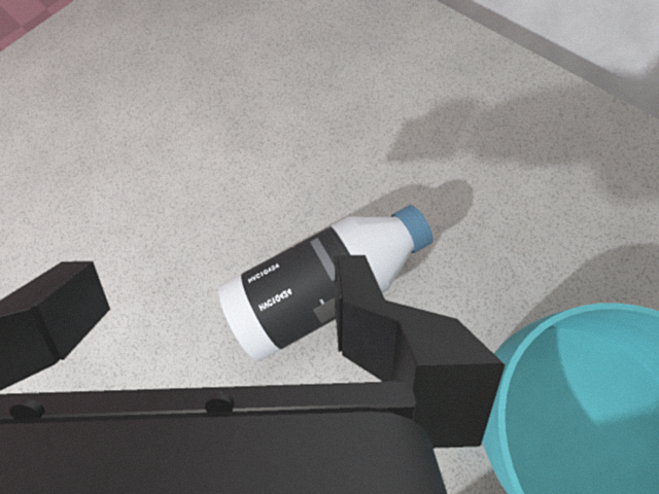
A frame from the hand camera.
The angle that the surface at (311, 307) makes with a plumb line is 49°.
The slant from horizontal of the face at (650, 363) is 76°.
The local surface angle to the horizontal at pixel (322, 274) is 11°.
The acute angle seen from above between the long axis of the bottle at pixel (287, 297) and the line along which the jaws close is 27°.
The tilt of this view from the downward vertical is 19°.
